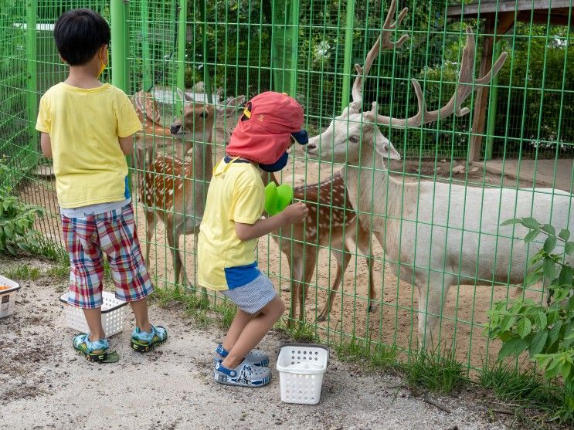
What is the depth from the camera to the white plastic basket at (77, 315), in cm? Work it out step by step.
Edges: (62, 304), (126, 304)
True span across the line of sight ≈ 34.5 cm
Apparent span = 126 − 62 = 64 px
Focal length ≈ 750 px
Distance = focal length × true span / apparent span = 750 × 34.5 / 64 = 404.3 cm
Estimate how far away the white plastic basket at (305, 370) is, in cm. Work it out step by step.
Edges: (302, 344), (302, 404)
True span across the line of sight ≈ 26.2 cm
Apparent span = 404 − 344 = 60 px
Distance = focal length × true span / apparent span = 750 × 26.2 / 60 = 327.5 cm
